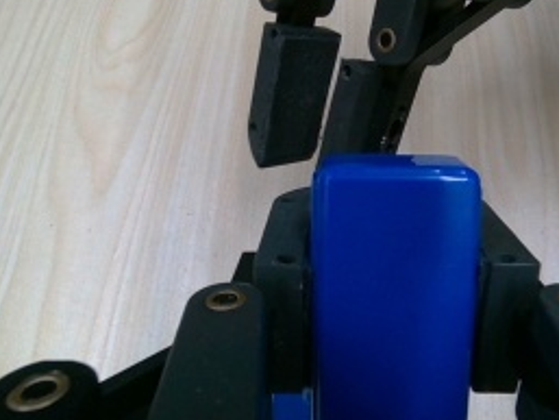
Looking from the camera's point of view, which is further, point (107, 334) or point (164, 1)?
point (164, 1)

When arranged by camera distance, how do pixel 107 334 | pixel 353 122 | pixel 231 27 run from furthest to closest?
pixel 231 27 > pixel 107 334 > pixel 353 122

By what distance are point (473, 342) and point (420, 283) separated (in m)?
0.015

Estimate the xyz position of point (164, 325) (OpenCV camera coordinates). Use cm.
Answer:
(-4.2, 4.3, 18.1)

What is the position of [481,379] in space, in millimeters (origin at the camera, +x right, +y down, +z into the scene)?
(32, 27, 70)

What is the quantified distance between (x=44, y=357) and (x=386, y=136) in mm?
149

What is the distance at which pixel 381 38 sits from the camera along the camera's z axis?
0.338 feet

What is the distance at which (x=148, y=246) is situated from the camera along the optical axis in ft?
0.650

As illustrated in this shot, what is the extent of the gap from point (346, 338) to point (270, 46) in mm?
88

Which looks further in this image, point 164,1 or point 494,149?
point 164,1

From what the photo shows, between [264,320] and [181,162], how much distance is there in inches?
6.28

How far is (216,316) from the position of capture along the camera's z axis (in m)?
0.067

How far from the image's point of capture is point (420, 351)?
2.54 inches

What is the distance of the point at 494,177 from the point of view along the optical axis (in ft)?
0.606

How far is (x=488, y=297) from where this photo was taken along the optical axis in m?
0.066

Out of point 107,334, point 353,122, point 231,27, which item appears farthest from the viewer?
point 231,27

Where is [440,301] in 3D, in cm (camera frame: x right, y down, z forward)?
(2.3, 1.3, 6.4)

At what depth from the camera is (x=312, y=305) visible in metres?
0.069

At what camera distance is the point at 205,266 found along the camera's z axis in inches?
7.45

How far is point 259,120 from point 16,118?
163mm

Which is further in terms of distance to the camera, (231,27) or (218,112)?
(231,27)

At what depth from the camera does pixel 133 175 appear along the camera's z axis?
0.713ft

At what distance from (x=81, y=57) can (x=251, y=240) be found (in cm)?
14.5
